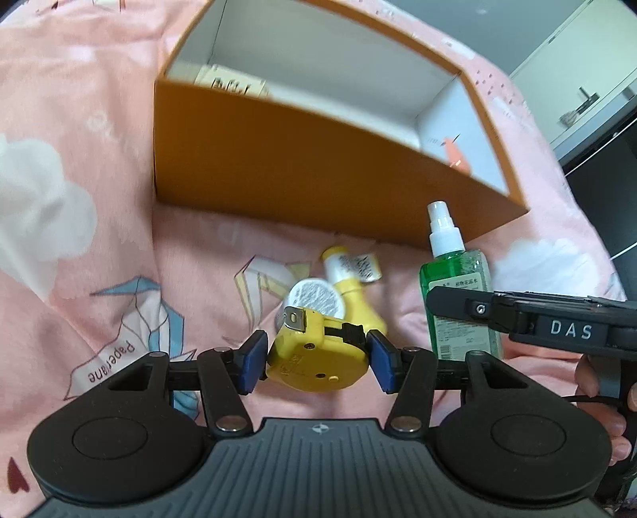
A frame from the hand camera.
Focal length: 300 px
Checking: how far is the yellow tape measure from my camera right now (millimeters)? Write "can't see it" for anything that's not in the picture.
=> 126 mm
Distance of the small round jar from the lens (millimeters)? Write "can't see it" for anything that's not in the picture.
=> 195 mm
